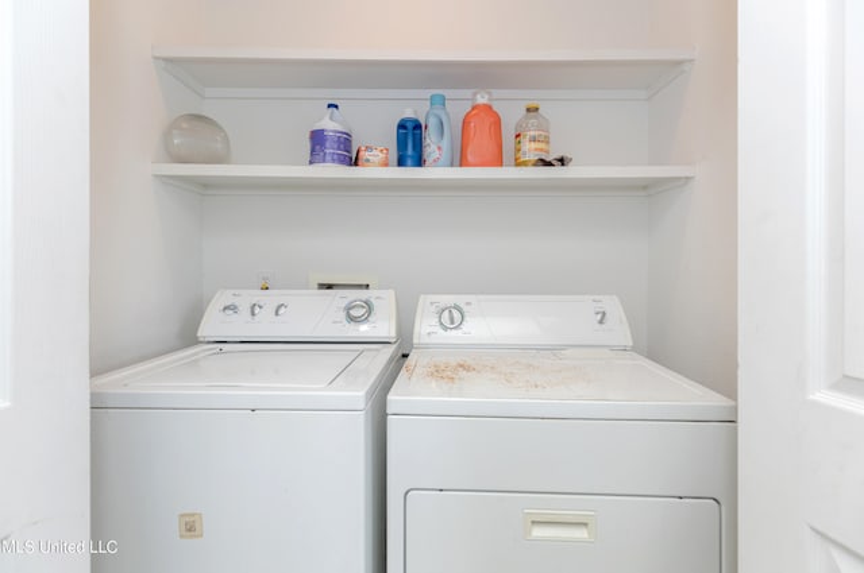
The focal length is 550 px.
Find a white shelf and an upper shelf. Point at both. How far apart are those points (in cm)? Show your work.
White shelf: pixel (424, 179), depth ≈ 165.2 cm
Upper shelf: pixel (424, 72), depth ≈ 168.0 cm
Offset across the image ≈ 33.5 cm
Depth offset = 168.0 - 165.2 = 2.8 cm
Total distance = √(offset across the image² + depth offset²) = √(33.5² + 2.8²) = 33.6 cm
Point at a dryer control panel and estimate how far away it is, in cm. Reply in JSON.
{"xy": [520, 321], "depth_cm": 165.0}
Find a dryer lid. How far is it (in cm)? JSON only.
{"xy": [550, 386], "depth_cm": 120.0}
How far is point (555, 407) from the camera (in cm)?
109.3
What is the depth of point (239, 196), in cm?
187.0
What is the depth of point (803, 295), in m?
0.780
